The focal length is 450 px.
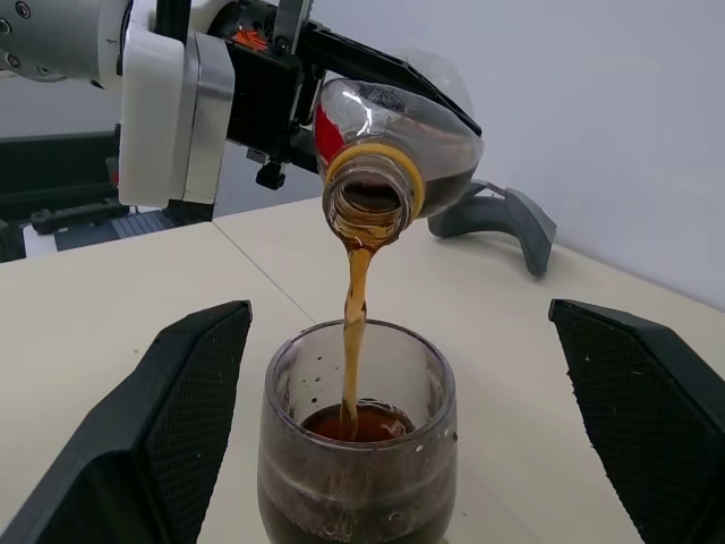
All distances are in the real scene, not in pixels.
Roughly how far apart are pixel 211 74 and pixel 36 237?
956 mm

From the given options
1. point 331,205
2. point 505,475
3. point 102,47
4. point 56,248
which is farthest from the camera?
point 56,248

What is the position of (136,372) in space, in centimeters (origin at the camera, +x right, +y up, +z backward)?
(-3.3, -1.5, -6.7)

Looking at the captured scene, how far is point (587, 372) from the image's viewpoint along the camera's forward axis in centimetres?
8.6

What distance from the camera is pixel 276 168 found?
194 mm

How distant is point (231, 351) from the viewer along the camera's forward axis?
8.8 centimetres

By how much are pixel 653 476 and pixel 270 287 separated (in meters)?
0.469

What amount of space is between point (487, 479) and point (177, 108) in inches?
11.46

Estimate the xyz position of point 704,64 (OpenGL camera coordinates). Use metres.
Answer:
(0.368, 0.219, -0.465)

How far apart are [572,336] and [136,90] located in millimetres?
135

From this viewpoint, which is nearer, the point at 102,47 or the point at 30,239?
the point at 102,47

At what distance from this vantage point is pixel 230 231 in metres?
0.647

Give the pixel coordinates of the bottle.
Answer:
(390, 142)

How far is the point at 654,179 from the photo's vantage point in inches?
20.80

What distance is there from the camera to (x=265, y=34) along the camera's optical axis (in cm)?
16.9

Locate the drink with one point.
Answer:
(355,330)

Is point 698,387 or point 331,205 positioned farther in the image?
point 331,205

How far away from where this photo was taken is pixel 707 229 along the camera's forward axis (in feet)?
1.640

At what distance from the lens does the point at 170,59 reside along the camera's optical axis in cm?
13.1
